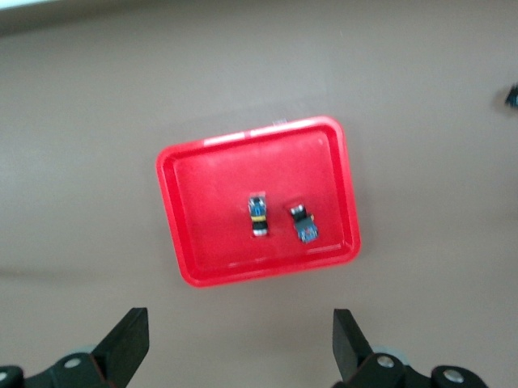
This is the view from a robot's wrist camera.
jaws-to-red tray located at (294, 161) translation: 2.7in to the right, 3.6in up, 16.5in forward.
